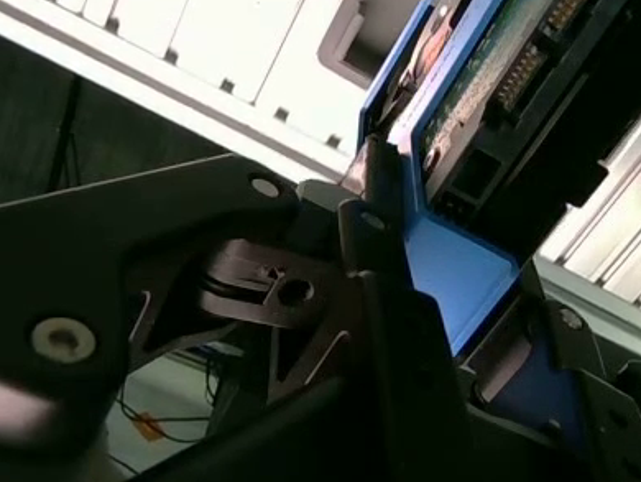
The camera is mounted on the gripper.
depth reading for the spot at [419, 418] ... 3.0 inches
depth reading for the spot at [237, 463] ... 2.7 inches
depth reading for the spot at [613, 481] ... 3.2 inches
